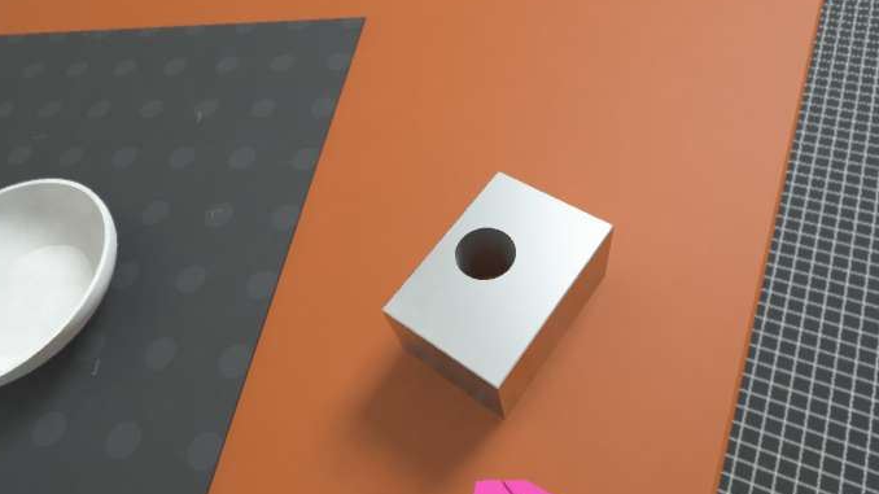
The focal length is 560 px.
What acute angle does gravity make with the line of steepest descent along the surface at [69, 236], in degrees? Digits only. 64
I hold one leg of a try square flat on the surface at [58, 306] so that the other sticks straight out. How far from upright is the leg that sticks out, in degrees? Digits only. 0
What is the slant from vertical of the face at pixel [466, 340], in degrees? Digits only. 90
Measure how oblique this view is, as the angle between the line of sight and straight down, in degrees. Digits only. 33
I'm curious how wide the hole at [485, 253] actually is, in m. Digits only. 0.02
